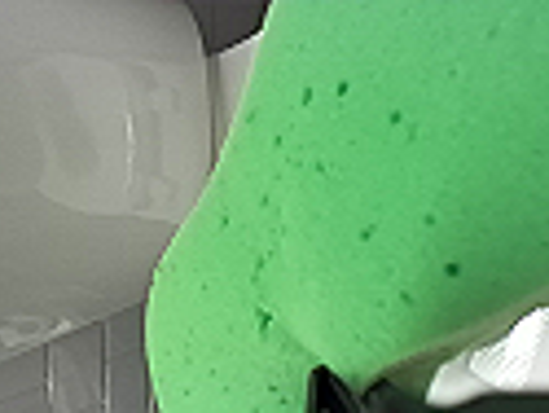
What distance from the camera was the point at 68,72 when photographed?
30.6 centimetres

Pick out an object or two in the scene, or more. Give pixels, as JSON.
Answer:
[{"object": "sponge", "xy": [445, 164]}]

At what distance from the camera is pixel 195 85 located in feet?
1.21

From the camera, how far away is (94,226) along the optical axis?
13.65 inches

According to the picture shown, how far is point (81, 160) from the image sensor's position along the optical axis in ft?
1.06

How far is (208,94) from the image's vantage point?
38.0 centimetres

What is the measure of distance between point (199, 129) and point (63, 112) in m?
0.12

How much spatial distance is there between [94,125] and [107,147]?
0.83 inches

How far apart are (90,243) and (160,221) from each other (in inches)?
2.66

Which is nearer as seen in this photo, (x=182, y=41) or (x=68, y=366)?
(x=182, y=41)

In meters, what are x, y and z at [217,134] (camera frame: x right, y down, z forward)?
(-0.057, -0.073, 0.385)

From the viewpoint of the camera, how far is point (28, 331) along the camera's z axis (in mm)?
357

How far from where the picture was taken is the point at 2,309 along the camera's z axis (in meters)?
0.33

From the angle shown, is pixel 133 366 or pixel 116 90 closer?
pixel 116 90

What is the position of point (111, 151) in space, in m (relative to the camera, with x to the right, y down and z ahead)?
(-0.143, -0.048, 0.337)

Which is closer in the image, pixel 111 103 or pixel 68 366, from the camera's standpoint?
pixel 111 103

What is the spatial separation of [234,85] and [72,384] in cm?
53.9

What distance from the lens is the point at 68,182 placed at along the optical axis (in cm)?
32.0
